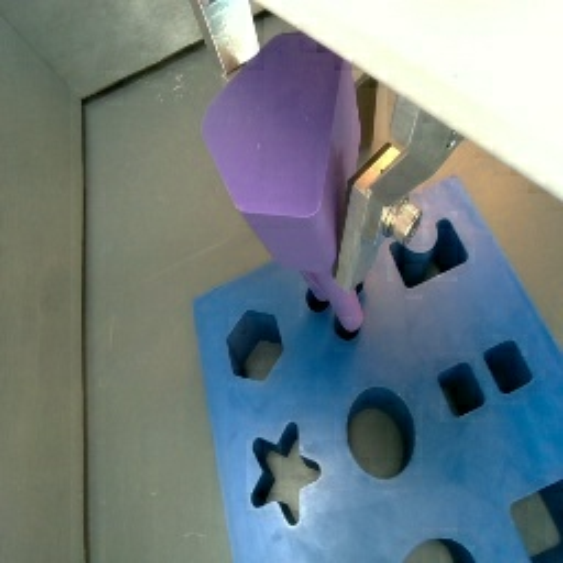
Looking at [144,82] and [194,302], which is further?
[144,82]

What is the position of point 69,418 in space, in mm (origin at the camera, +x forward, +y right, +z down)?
(297, -179, 88)

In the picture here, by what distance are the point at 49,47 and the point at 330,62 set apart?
1.602 feet

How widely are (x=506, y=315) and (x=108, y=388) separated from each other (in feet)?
1.08

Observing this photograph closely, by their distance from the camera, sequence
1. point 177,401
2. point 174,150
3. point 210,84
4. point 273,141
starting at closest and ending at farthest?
point 273,141, point 177,401, point 174,150, point 210,84

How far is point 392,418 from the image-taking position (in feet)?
0.87

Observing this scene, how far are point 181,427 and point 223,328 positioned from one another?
0.08m

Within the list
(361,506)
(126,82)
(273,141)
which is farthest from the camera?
(126,82)

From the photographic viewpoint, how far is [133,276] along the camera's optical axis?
35.9 cm

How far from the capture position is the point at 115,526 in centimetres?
27.4

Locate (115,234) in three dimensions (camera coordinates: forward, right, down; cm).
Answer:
(38.4, -17.9, -4.2)

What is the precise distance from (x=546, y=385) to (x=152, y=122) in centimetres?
44.7

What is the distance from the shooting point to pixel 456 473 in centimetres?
20.5

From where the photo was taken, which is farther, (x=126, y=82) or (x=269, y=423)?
(x=126, y=82)

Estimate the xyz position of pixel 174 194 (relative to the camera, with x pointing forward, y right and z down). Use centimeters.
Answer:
(39.0, -11.3, -7.6)

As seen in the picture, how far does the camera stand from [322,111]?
0.402 ft

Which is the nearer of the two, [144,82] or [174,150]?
[174,150]

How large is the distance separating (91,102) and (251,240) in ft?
1.01

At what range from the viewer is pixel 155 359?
1.053 ft

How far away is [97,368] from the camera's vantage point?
0.33 meters

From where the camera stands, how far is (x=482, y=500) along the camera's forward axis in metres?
0.20

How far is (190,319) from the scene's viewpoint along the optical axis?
329 mm

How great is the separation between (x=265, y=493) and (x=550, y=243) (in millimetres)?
288
